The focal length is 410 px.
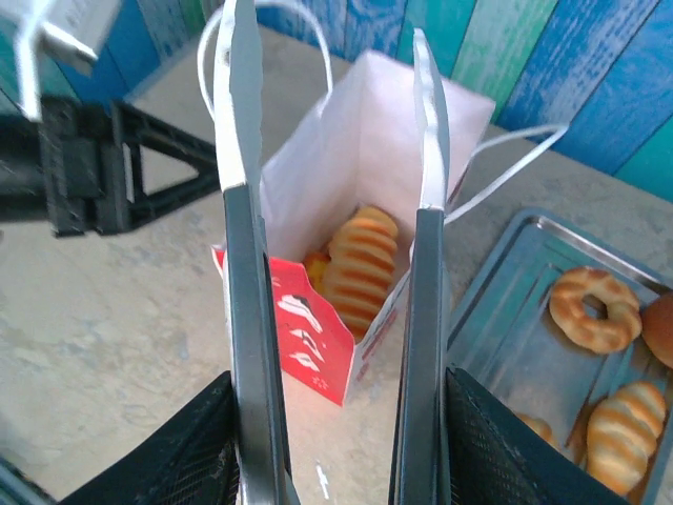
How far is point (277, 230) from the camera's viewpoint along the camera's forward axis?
0.329 m

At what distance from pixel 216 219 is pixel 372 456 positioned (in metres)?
0.350

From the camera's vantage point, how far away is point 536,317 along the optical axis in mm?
503

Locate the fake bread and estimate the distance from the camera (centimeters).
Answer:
(352, 268), 39.2 centimeters

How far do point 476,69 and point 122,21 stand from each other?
551 millimetres

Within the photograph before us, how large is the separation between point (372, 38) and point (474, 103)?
16.95 inches

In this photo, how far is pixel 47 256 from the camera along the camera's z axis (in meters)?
0.527

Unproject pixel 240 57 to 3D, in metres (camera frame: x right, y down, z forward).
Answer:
(-0.028, -0.056, 0.119)

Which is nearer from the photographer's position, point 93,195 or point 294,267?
point 93,195

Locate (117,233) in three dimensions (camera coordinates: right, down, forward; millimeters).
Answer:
(-109, -9, 204)

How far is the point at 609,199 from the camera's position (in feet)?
1.921

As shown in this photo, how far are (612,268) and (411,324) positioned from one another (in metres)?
0.563

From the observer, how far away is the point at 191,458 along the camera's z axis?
0.213 ft

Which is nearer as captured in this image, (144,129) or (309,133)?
(144,129)

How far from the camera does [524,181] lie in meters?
0.596

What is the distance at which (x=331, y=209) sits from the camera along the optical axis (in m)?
0.426

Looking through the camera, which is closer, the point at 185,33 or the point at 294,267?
the point at 294,267

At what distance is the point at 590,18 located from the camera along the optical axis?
486 mm
